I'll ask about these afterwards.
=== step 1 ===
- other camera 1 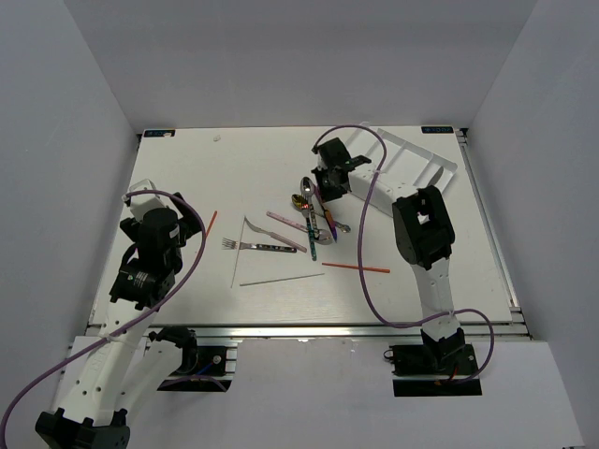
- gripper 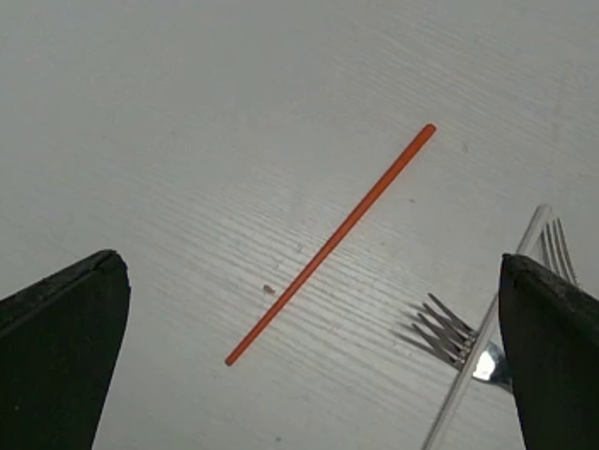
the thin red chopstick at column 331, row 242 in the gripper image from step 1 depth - 0.39 m
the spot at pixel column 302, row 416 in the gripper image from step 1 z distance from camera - 0.36 m
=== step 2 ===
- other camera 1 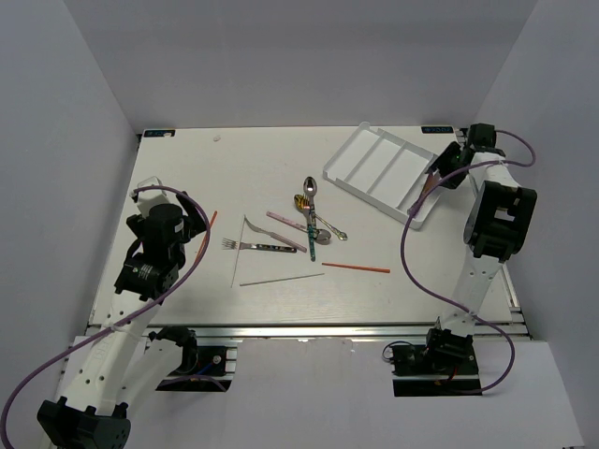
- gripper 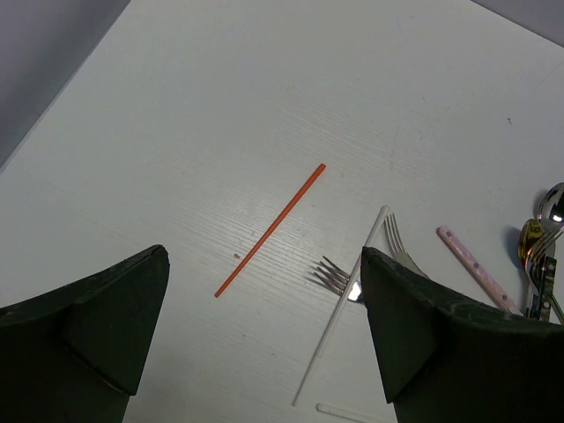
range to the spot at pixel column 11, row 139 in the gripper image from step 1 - 0.38 m
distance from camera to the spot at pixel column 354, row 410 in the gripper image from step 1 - 0.37 m
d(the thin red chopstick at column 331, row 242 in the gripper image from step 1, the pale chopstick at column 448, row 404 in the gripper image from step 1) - 0.11 m
